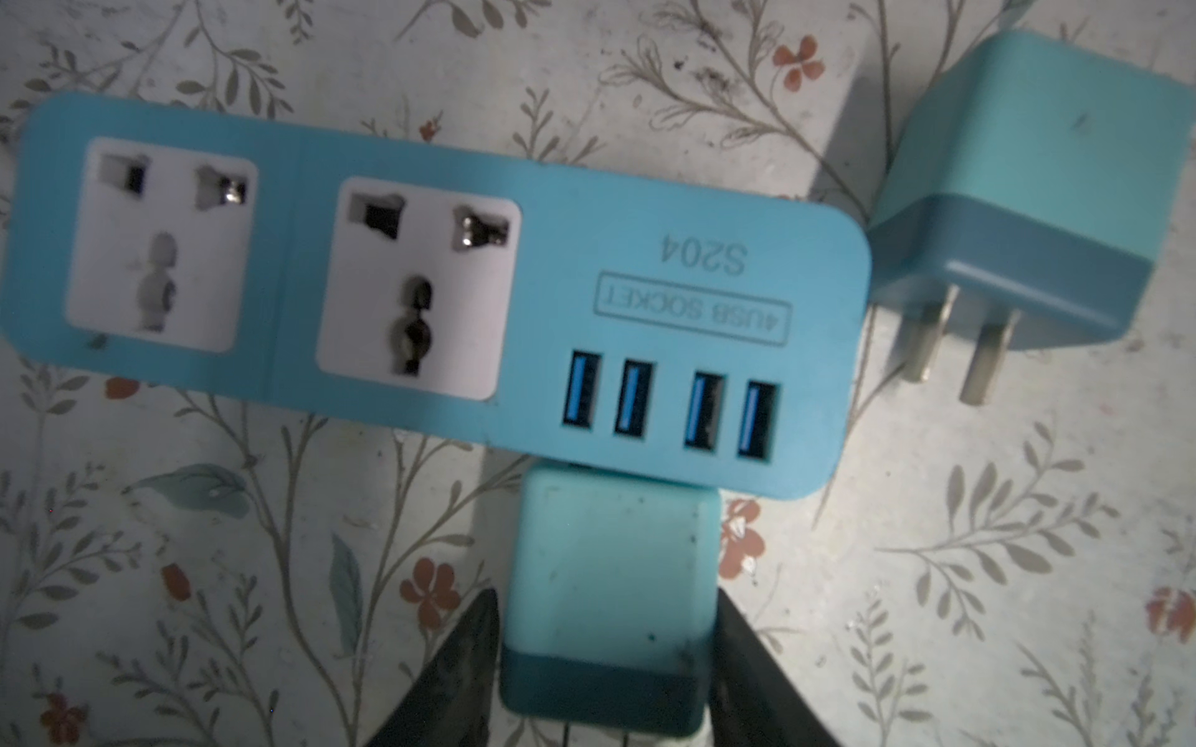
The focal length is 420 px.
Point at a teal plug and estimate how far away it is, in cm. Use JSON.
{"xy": [611, 568], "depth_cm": 7.5}
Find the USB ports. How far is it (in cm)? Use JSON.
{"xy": [635, 399], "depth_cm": 7.6}
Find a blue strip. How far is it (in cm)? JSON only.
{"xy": [421, 285], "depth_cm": 7.8}
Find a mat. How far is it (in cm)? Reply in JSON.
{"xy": [194, 582], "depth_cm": 11.0}
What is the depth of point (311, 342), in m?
0.08
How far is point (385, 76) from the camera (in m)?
0.11
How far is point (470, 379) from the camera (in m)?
0.07
